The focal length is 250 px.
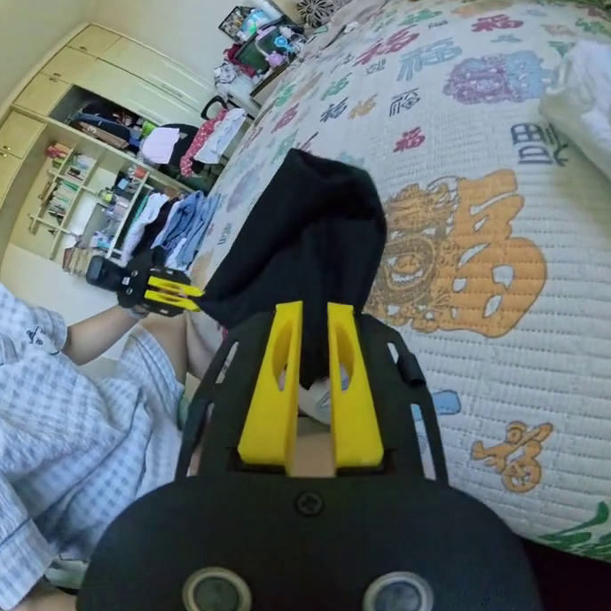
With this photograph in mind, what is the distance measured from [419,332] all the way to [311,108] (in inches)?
25.09

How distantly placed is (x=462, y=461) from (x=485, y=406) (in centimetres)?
4.3

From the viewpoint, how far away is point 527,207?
5.61 inches

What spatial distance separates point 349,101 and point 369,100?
0.070 metres

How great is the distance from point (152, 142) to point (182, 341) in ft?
6.227

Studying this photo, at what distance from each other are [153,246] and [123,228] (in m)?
1.812

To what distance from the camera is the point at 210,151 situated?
4.453 feet

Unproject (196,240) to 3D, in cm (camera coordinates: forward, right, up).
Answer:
(78.0, -36.9, 21.9)

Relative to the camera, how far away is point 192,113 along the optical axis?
2005mm

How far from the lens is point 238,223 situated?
574mm

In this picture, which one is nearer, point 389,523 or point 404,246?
point 389,523

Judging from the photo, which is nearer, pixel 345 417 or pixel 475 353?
pixel 345 417

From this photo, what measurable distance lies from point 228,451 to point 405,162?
314 mm

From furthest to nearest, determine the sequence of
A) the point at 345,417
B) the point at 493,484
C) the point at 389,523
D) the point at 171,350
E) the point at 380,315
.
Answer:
the point at 171,350
the point at 380,315
the point at 493,484
the point at 345,417
the point at 389,523

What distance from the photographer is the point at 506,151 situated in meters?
0.162

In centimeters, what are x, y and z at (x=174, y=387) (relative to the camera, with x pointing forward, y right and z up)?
(48.9, -29.2, -18.0)

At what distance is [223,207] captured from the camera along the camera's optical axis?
73.7 centimetres

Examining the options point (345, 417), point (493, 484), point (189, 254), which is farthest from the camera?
point (189, 254)

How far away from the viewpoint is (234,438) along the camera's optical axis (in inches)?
2.43

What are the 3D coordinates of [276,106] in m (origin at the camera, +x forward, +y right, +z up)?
(0.848, -0.129, 0.830)

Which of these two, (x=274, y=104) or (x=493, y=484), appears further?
(x=274, y=104)

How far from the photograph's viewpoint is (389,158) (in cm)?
27.2

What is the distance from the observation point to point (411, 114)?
0.265 metres
